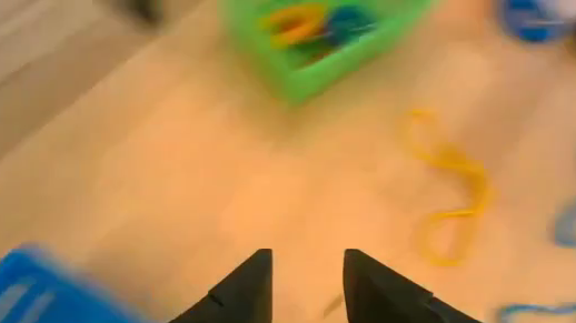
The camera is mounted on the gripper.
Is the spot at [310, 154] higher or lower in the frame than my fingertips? higher
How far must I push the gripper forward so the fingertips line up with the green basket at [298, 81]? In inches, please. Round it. 6 inches
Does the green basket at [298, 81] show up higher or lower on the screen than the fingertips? higher
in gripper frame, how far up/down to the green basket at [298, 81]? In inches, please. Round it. up by 2 inches
